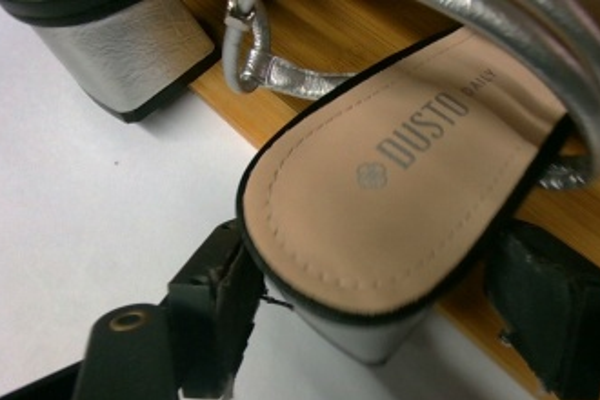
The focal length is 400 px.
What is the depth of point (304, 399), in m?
0.13
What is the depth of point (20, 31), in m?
0.20
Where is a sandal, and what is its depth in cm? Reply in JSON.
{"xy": [442, 122], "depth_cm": 8.8}
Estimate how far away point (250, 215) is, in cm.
7.6
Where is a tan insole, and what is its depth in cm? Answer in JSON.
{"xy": [380, 184], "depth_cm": 8.0}
